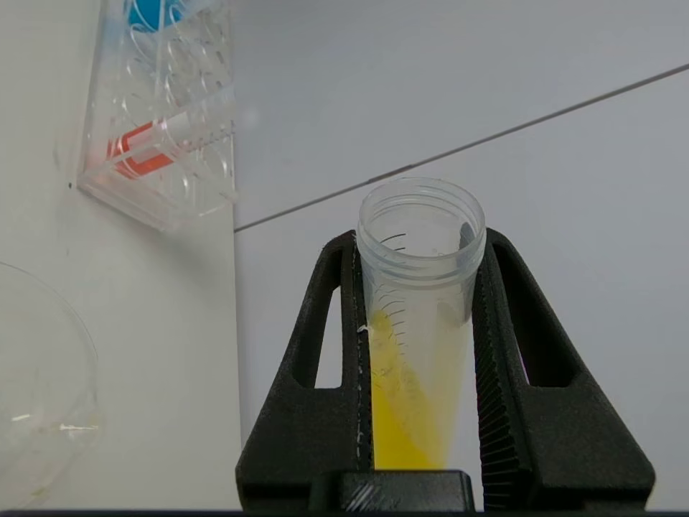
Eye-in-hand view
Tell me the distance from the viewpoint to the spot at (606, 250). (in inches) 13.3 inches.
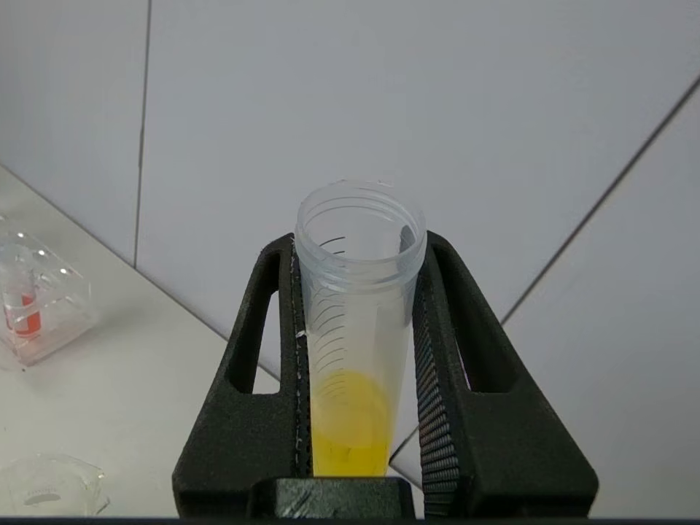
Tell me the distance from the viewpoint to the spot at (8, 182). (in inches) 25.0 inches.
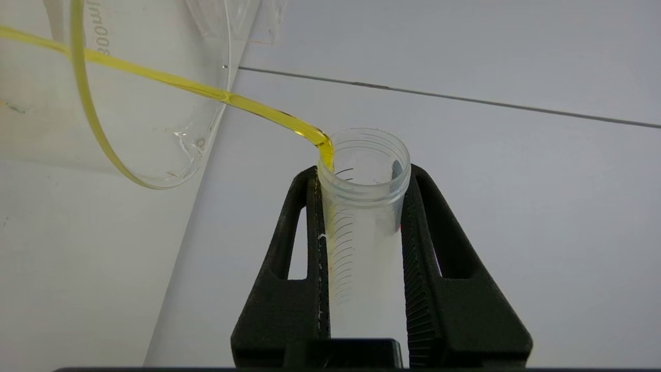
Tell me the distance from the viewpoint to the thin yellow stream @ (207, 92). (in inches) 14.0 inches.
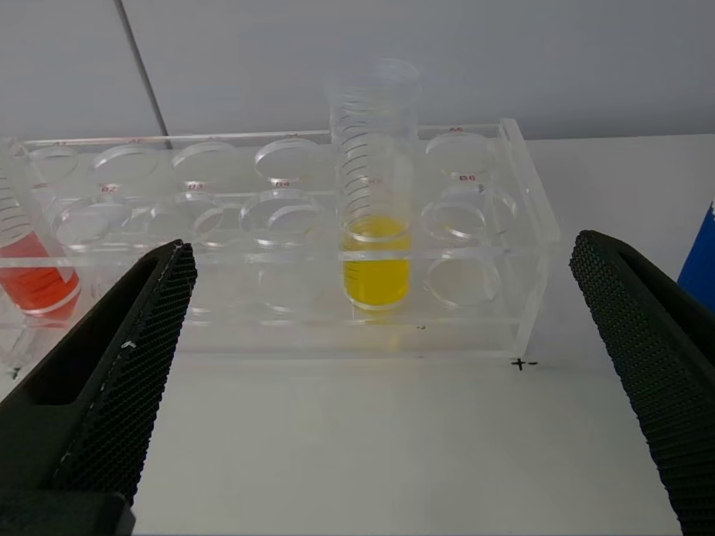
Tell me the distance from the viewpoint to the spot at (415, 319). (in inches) 9.1 inches.
